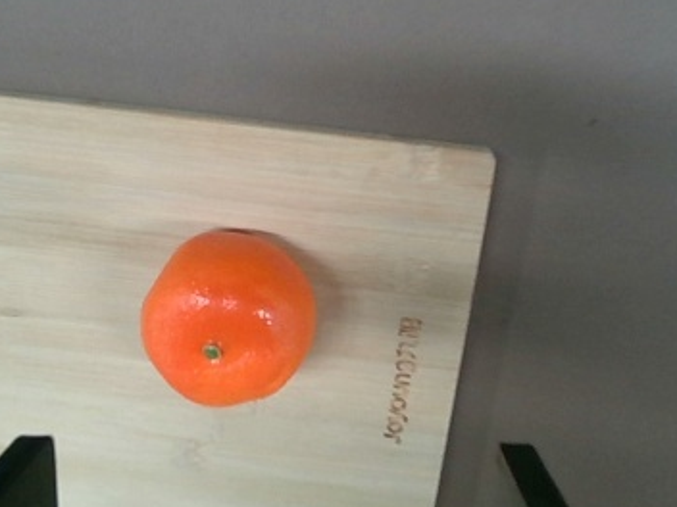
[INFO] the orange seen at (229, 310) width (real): 7.1 centimetres
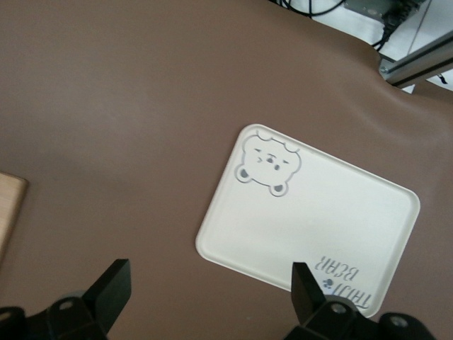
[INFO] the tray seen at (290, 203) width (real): 26.9 centimetres
